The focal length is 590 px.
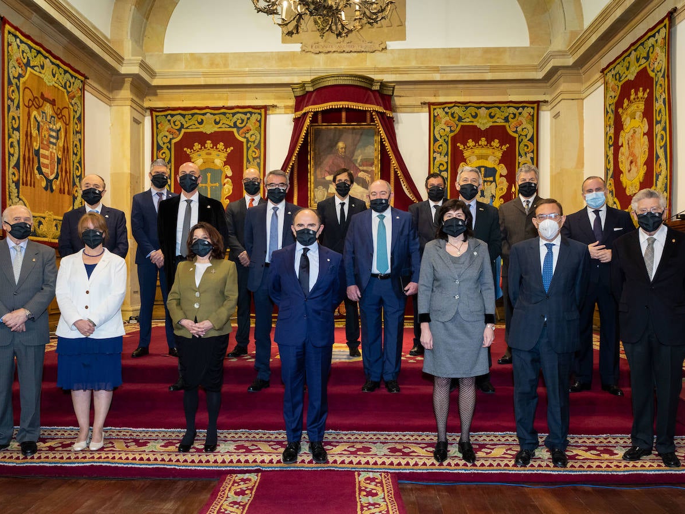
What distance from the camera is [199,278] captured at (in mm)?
3720

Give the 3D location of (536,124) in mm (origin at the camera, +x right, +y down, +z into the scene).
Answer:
(2852, -1944, 8625)

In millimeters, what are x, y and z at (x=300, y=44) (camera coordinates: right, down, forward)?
(-631, -3220, 8872)

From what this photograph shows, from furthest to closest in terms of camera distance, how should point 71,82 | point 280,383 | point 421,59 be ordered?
point 421,59, point 71,82, point 280,383

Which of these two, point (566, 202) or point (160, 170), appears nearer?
point (160, 170)

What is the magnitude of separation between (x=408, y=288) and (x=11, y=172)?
4.56 meters

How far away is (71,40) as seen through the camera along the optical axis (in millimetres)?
7314

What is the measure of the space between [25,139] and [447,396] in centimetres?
549

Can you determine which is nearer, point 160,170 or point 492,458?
point 492,458

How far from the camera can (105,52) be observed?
7889 millimetres

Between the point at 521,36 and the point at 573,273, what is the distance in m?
6.30

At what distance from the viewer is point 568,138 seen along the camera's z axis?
323 inches

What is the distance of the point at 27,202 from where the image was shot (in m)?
6.48

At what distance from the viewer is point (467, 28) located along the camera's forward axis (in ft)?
28.8

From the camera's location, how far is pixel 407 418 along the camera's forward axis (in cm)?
420

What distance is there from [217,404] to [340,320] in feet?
13.6

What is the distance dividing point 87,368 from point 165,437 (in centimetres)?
73

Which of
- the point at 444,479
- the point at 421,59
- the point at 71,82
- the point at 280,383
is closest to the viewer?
the point at 444,479

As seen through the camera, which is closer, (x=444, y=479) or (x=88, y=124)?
(x=444, y=479)

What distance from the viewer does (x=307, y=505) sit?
9.87ft

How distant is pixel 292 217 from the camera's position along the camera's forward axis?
4.51 m

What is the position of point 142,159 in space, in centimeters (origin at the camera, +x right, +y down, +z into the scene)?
(-305, -149, 893)

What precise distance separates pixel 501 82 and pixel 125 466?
7.42 meters
